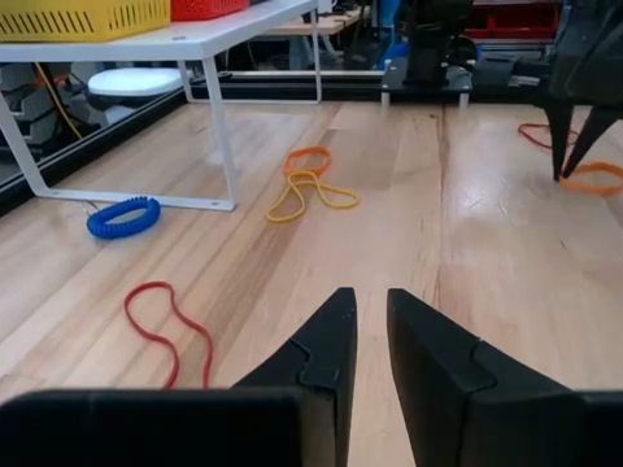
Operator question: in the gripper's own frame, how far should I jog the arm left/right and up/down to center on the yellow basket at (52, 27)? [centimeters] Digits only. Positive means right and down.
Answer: (-21.3, -9.5)
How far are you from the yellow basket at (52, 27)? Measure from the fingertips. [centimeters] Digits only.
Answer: 33.1
